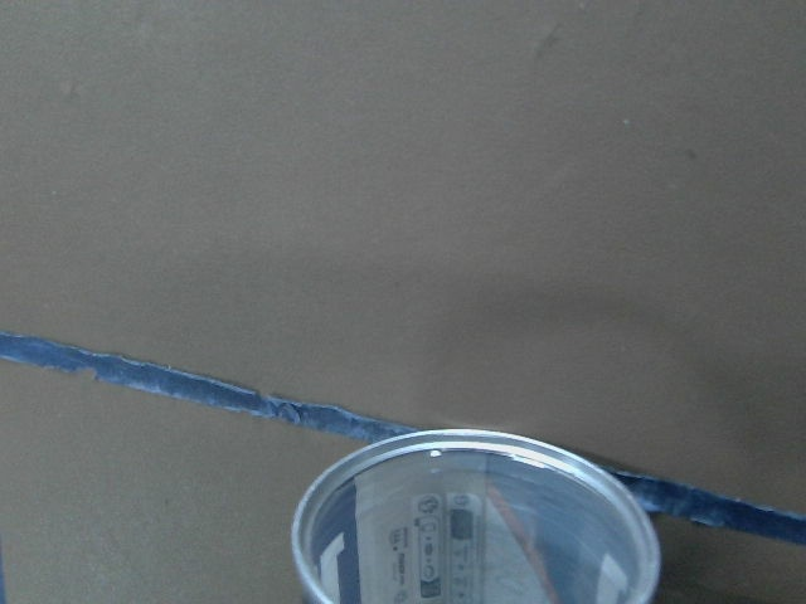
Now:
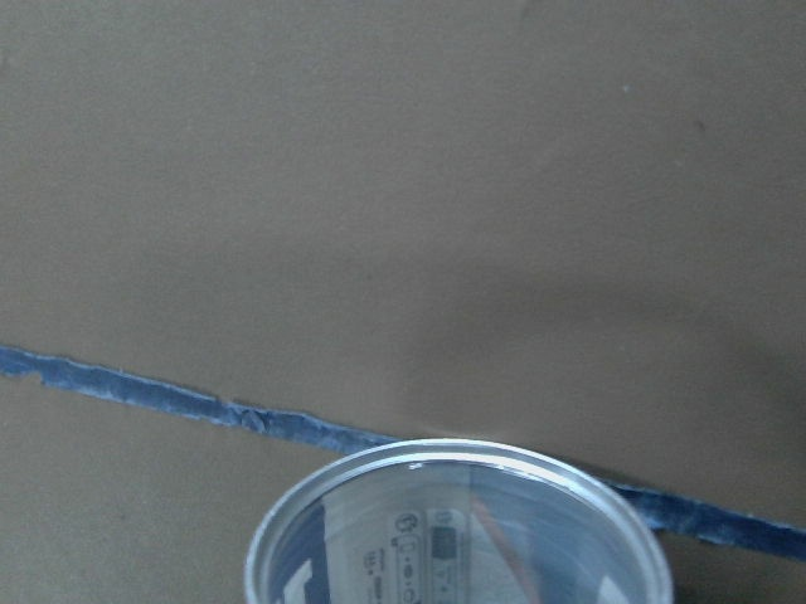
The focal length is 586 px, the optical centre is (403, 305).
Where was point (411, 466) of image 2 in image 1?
[433, 453]
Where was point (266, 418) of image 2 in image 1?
[301, 410]
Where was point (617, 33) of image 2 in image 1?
[619, 74]
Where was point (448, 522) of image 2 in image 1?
[466, 505]
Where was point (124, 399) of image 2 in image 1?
[171, 393]
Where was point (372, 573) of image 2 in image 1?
[396, 549]
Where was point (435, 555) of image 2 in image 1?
[453, 535]
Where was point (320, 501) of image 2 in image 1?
[353, 481]
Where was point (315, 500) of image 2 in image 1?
[348, 479]
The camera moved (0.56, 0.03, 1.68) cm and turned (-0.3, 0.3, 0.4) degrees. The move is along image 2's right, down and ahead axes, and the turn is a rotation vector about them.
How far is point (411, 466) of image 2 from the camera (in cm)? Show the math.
Match in image 1: (433, 453)
Lens distortion: small
With the camera's turn undone = (433, 453) rotated by (0.3, -0.3, -0.4) degrees = (431, 450)
Parallax in x = 431 − 411 = 20 px
Pixels from centre = 431 − 403 = 28 px
Depth = (focal length × move right − pixels from centre × move ahead) / parallax = (586 × 0.56 − 28 × 1.68) / 20 = (328.16 − 47.04) / 20 = 281.12 / 20 = 14.1 cm
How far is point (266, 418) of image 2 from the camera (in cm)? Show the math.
Match in image 1: (301, 410)
Lens distortion: small
With the camera's turn undone = (301, 410) rotated by (0.3, -0.3, -0.4) degrees = (299, 408)
Parallax in x = 299 − 266 = 33 px
Pixels from centre = 299 − 403 = -104 px
Depth = (focal length × move right − pixels from centre × move ahead) / parallax = (586 × 0.56 − (-104) × 1.68) / 33 = (328.16 − (-174.72)) / 33 = 502.88 / 33 = 15.2 cm
